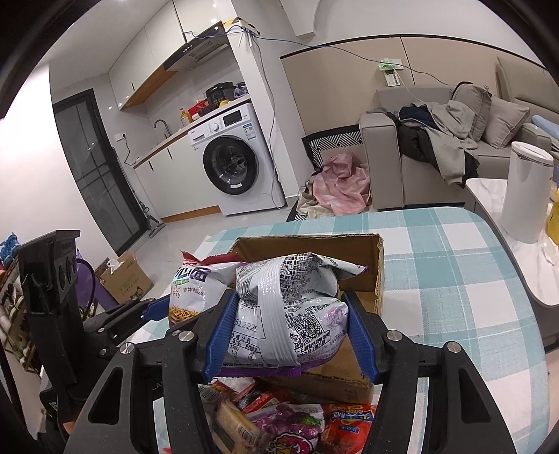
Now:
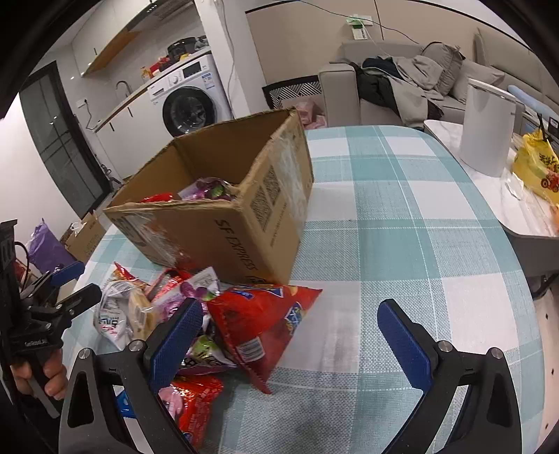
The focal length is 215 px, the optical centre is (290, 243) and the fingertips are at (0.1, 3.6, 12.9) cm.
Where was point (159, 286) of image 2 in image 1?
[248, 396]
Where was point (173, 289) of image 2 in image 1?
[268, 406]
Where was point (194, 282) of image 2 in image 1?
[296, 408]
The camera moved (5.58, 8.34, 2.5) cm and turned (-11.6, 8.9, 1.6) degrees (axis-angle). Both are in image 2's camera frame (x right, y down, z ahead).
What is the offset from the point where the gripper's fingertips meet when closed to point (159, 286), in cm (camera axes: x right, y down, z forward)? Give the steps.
Match in image 1: (248, 396)
Lens distortion: too large to triangulate
Depth by eye ≈ 17.4 cm
Right of the camera ≈ -12.4 cm
Down from the camera ≈ 4.1 cm
From the fingertips = (right, down, depth) − fingertips = (-12.4, 4.1, 17.4) − (0.1, 3.6, 12.9) = (-12.5, 0.5, 4.5) cm
Between the fingers? no
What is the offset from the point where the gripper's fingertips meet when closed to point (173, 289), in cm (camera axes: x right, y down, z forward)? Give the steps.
Match in image 1: (268, 406)
Lens distortion: too large to triangulate
Depth by eye ≈ 16.1 cm
Right of the camera ≈ -9.9 cm
Down from the camera ≈ 3.9 cm
From the fingertips = (right, down, depth) − fingertips = (-9.9, 3.9, 16.1) − (0.1, 3.6, 12.9) = (-10.0, 0.3, 3.2) cm
Between the fingers? no
